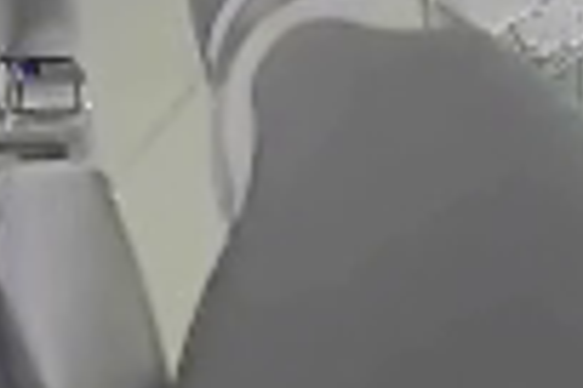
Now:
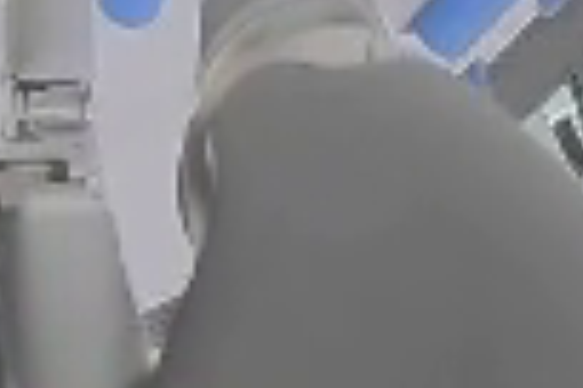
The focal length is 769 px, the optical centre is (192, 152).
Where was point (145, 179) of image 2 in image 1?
out of view
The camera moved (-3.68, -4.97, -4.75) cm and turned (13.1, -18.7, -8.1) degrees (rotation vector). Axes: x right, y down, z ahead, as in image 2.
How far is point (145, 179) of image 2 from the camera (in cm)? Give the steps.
In image 1: out of view, so can't triangulate
Depth by eye ~ 26.1 cm
